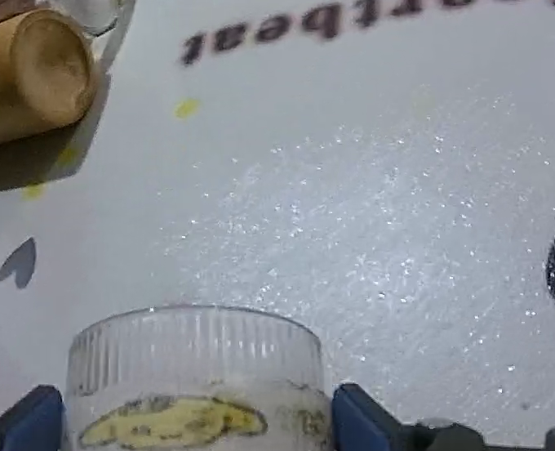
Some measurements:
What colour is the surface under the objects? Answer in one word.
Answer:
White
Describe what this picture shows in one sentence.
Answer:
A clear plastic container with a yellow design sits between dark gripper fingers over a shiny white surface with upside-down printed lettering, with a tan rounded object at the upper left.
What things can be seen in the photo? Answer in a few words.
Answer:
Clear ridged plastic container, tan rounded object, dark gripper fingers, printed white surface
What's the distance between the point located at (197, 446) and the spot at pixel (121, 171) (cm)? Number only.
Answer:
20.4
